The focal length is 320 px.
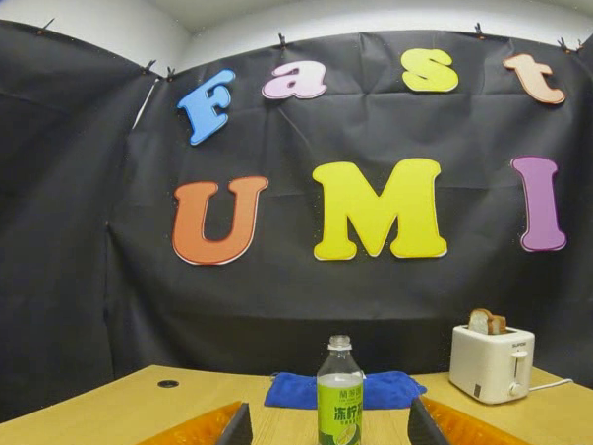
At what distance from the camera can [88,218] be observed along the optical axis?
834mm

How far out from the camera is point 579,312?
1.767ft

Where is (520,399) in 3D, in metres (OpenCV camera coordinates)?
(0.431, 0.364, 0.394)

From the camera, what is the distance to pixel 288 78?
3.365 ft

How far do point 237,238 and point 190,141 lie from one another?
484 millimetres

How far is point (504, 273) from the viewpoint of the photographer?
24.79 inches

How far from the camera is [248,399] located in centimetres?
53.3

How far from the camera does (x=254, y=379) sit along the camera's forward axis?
66.4cm

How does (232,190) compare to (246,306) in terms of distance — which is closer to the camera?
(246,306)

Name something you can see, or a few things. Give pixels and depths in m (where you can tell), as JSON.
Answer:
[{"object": "clear water bottle", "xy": [339, 401]}, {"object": "white toaster", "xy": [492, 361], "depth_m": 0.419}]

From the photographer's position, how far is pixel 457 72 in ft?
2.748

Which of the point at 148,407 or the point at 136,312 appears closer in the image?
the point at 148,407

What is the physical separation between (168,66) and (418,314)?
5.149 feet

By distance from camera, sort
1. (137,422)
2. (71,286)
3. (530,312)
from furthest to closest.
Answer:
(71,286) → (530,312) → (137,422)

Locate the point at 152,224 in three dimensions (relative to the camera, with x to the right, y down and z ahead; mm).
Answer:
(-442, -8, 900)

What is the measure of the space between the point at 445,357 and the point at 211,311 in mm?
608

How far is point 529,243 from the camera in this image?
63.3 cm

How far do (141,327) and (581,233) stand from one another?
131.0cm
